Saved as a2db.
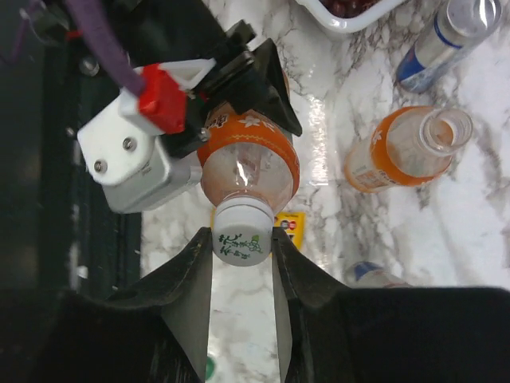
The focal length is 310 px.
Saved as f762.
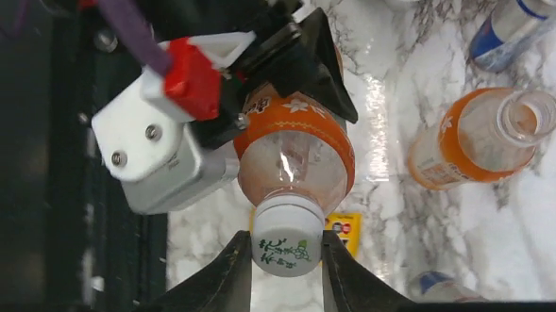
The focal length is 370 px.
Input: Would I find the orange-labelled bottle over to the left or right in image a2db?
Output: right
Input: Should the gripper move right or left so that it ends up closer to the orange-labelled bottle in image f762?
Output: right
